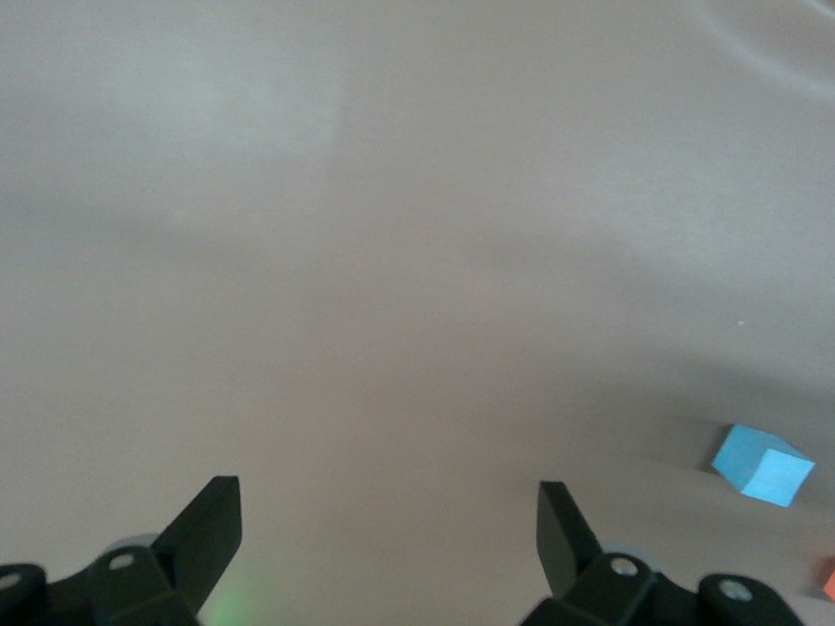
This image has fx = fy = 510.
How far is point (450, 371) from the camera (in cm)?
58.1
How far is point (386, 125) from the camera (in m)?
0.508
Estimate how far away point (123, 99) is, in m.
0.498
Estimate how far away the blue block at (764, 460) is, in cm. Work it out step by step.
Real size ≈ 7.8 cm
Edges: (745, 495), (778, 437)
Apparent size = √((778 - 745)² + (495 - 437)²) = 67 px
Depth = focal length · real size / apparent size = 510 · 7.8 / 67 = 59.4 cm
